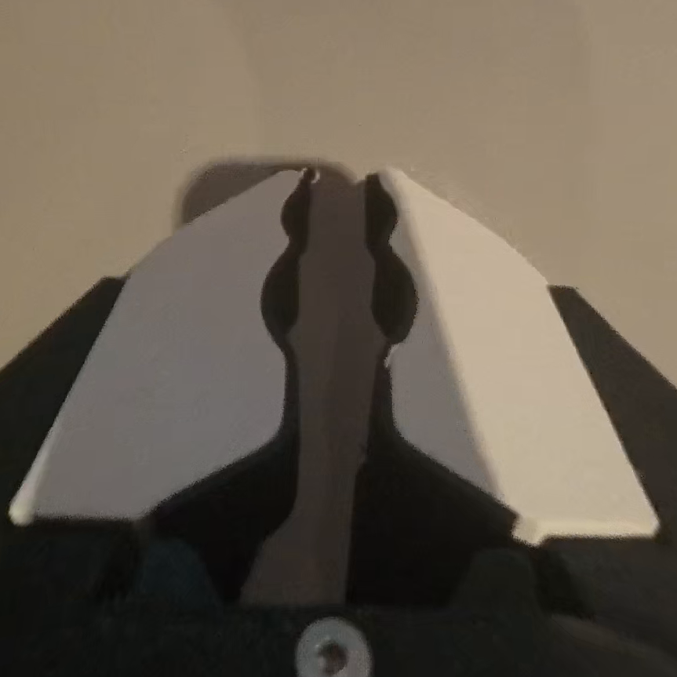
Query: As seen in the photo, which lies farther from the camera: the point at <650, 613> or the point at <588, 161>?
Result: The point at <588, 161>.
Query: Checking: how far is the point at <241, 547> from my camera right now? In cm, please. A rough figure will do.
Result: 8 centimeters.
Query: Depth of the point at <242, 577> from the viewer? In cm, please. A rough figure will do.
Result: 16 centimeters.
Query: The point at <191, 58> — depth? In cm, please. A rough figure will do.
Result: 17 centimeters.
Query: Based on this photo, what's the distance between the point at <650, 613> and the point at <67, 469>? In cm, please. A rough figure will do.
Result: 6 centimeters.
